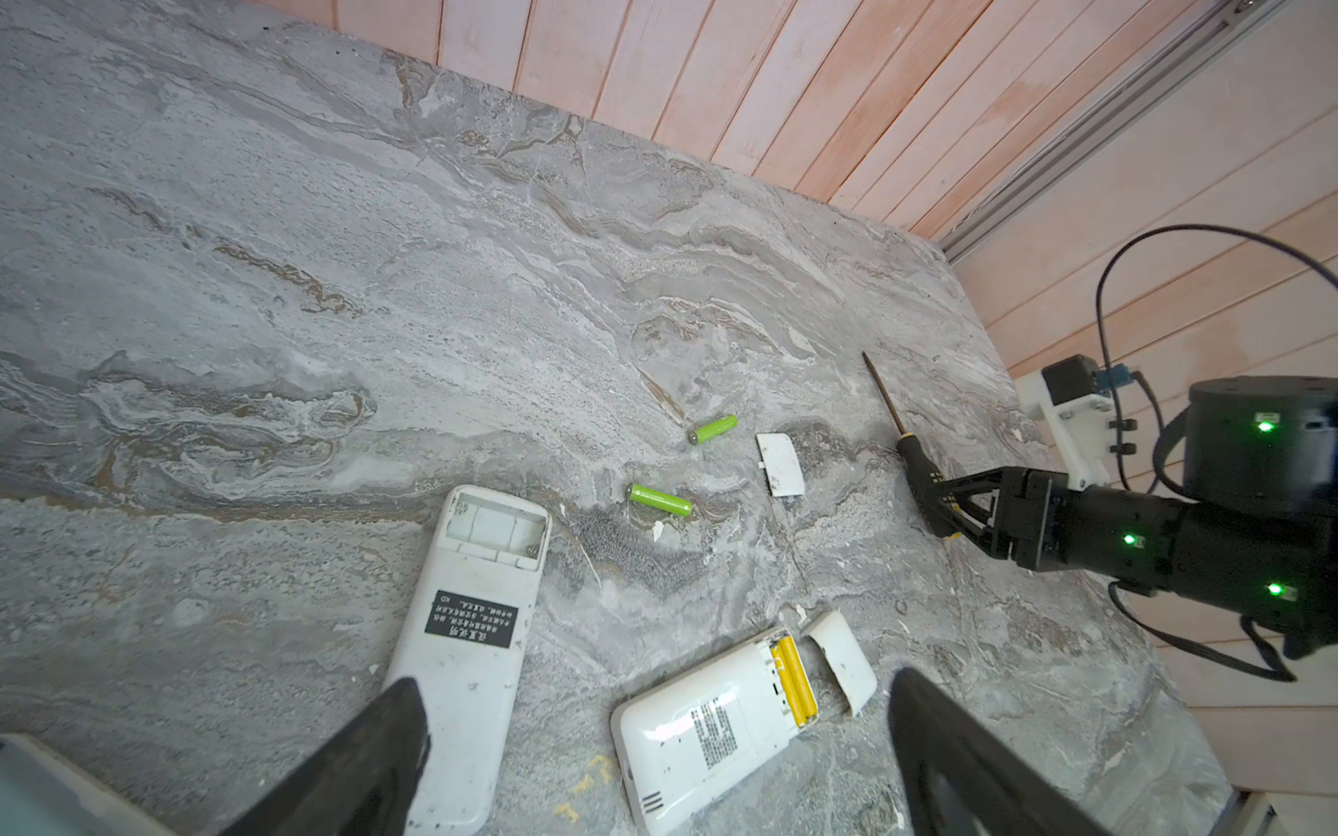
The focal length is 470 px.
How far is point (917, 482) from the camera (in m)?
0.43
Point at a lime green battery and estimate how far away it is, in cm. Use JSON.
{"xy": [662, 500], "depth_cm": 29.6}
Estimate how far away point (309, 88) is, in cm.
31.3
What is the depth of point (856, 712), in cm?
29.8
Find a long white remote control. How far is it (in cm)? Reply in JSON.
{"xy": [471, 611], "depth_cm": 21.4}
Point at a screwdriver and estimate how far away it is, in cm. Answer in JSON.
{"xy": [922, 471], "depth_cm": 42.6}
